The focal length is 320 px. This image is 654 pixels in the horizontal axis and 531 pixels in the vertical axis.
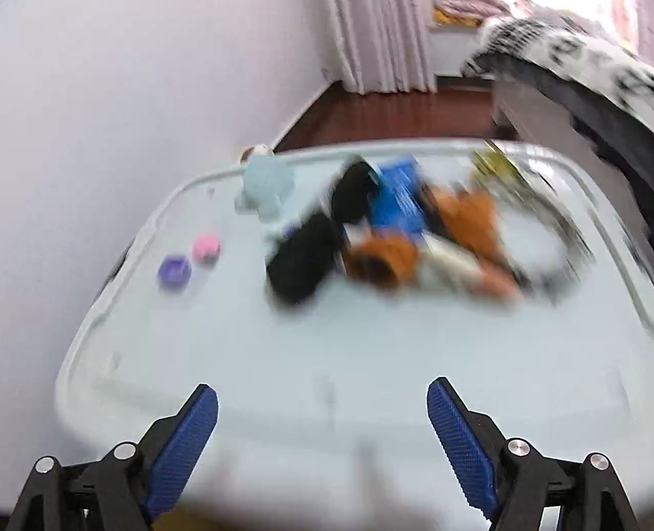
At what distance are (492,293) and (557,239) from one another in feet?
0.375

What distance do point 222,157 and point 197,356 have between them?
810 millimetres

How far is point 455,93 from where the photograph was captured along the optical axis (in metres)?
1.681

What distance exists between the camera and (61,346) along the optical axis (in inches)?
16.25

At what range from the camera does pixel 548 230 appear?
25.8 centimetres

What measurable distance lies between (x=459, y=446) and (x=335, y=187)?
0.864 ft

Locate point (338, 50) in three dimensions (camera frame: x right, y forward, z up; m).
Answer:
(0.073, 1.622, 1.354)

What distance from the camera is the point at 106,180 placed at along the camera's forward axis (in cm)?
51.8

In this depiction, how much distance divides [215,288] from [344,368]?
16.0 centimetres

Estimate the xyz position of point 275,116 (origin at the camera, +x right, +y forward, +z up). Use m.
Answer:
(-0.211, 1.214, 0.637)

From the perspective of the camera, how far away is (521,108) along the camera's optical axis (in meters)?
0.867

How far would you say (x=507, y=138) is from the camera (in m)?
1.168

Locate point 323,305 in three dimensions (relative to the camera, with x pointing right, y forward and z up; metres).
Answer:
(-0.003, 0.256, -0.033)

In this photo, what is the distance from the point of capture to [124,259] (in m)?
0.375

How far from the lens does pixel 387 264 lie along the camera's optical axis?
0.240m

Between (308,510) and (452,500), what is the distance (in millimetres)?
86

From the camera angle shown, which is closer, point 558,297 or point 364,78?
point 558,297

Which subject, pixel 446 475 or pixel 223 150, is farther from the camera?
pixel 223 150

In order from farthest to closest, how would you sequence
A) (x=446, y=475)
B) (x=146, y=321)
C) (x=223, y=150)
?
(x=223, y=150)
(x=146, y=321)
(x=446, y=475)

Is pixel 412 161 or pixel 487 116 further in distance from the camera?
pixel 487 116

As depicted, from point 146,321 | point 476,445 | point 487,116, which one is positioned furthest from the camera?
point 487,116

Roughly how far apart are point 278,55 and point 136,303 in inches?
51.56

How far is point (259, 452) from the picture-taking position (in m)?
0.176
